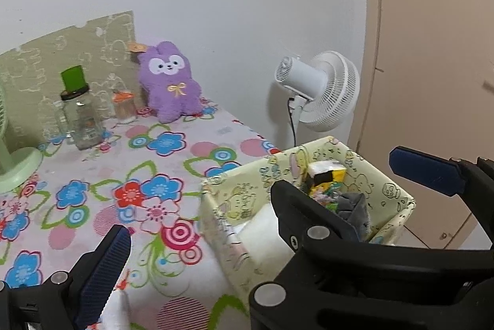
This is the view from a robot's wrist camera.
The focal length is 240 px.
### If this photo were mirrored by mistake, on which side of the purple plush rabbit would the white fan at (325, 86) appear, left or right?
left

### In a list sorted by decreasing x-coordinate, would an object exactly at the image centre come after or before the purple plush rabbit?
before

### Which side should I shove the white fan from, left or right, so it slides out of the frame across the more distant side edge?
right

